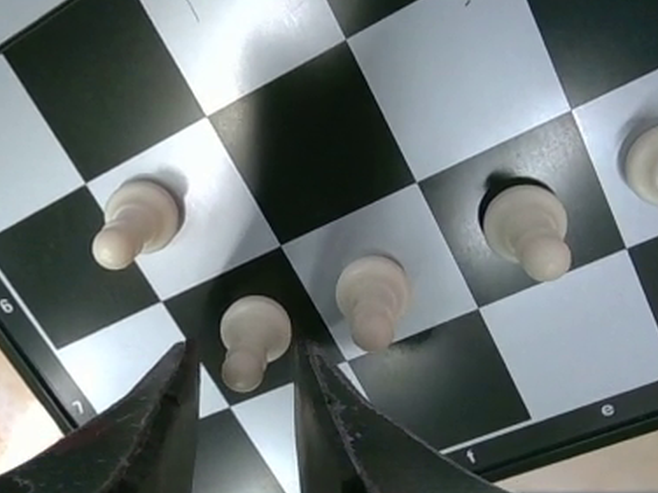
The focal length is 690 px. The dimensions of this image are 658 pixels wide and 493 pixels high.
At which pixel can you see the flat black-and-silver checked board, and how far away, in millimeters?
(282, 4), 129 millimeters

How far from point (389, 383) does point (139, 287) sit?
6.2cm

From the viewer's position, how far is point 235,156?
141 mm

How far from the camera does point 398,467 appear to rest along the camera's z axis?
8.2 cm

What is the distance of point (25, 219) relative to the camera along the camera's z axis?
0.15 m

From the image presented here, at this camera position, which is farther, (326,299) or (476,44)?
(326,299)

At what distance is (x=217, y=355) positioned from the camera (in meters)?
0.16

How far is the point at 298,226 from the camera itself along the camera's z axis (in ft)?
0.48

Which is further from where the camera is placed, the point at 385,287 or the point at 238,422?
the point at 238,422

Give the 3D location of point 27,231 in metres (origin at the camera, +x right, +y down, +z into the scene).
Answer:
(-0.069, -0.003, 0.150)

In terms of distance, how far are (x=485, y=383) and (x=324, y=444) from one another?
7.7 centimetres

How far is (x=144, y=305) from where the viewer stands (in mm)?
155

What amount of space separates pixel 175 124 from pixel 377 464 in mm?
84

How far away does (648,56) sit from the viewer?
13.0 centimetres

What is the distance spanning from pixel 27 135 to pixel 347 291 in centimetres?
7.6

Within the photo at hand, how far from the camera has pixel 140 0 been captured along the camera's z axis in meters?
0.13

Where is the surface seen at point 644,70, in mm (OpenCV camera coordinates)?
(57, -32, 131)
